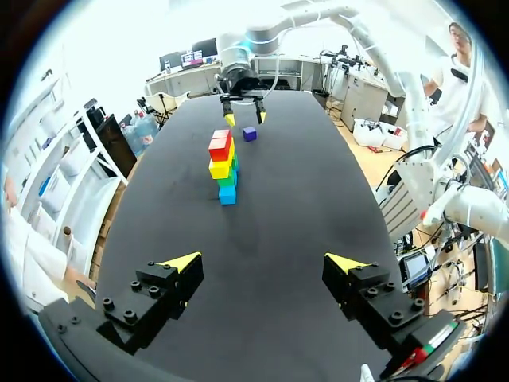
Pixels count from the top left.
Question: Tell me how wide the red cube @ 219,145 is. In cm, please.
Answer: 4

Question: The purple cube @ 250,133 and the red cube @ 219,145: which of them is farther from the lens?
Answer: purple cube

